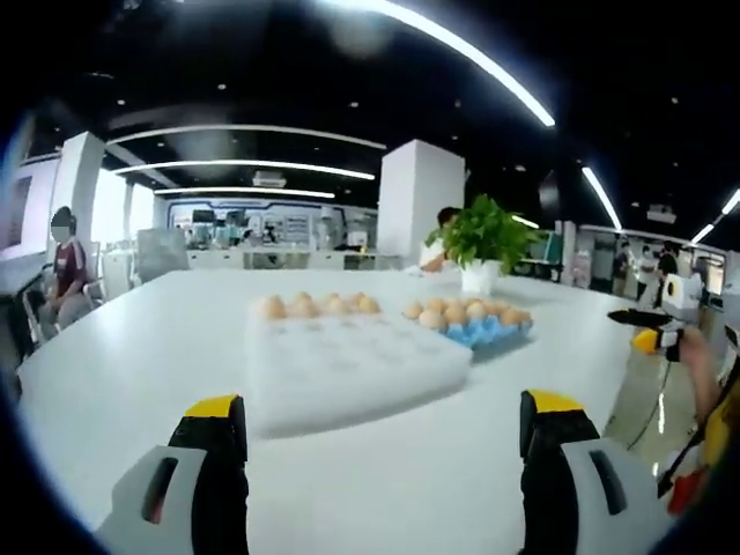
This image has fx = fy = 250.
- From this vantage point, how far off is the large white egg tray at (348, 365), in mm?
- It's about 238 mm away.
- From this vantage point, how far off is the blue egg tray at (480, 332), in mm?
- It's about 345 mm away.
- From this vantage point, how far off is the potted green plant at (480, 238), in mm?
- It's about 761 mm away.
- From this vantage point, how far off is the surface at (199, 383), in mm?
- It's about 194 mm away.
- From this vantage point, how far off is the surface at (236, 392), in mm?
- It's about 199 mm away.
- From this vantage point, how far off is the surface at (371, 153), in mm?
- It's about 4161 mm away.
